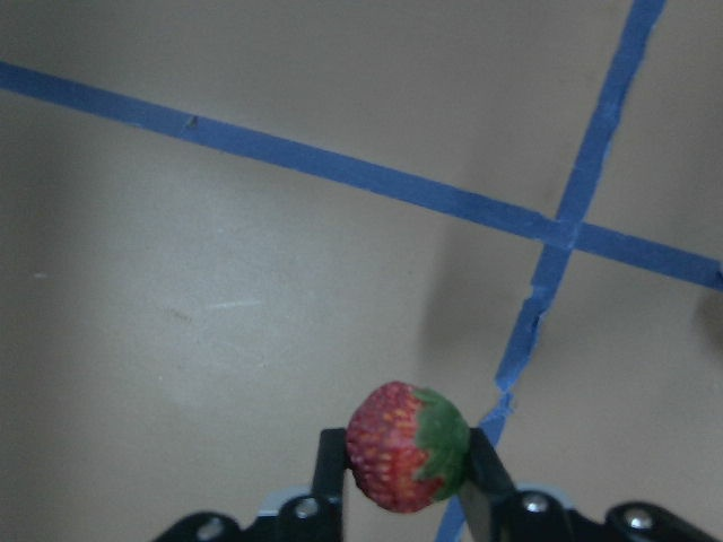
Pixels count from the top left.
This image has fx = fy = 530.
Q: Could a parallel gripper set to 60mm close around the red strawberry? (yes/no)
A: yes
